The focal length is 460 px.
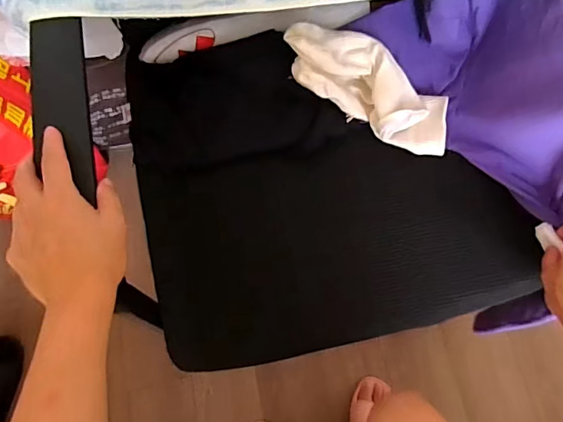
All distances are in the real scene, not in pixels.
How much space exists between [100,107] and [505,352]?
3.090 ft

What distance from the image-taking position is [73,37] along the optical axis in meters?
0.426

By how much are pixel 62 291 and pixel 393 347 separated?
0.757 metres

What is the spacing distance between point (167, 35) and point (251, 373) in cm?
64.6

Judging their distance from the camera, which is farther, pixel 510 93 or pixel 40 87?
pixel 510 93

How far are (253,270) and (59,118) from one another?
29.6 centimetres

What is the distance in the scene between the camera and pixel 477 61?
56.3 cm

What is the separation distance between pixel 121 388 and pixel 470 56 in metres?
0.845

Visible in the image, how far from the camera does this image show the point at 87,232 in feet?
1.065

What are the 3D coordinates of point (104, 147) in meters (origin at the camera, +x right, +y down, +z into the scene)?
(-0.400, -0.143, 1.039)

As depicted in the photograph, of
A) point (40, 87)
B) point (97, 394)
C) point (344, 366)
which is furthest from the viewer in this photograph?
point (344, 366)

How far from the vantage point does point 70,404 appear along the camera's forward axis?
26.7 cm

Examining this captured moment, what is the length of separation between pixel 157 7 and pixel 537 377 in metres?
0.921

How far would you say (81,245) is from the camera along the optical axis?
322 mm

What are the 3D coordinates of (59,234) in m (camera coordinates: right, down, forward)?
(-0.156, 0.016, 0.324)

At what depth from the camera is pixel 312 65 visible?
1.789ft

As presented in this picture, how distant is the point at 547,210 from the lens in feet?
1.775

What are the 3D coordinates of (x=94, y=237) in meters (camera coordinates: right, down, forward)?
(-0.132, 0.019, 0.325)

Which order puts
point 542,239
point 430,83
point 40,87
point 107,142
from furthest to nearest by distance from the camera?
point 107,142 > point 430,83 > point 542,239 > point 40,87

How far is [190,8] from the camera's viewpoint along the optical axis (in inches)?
19.12

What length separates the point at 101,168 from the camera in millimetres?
1031

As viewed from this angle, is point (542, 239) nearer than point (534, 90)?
No

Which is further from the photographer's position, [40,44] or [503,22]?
[503,22]
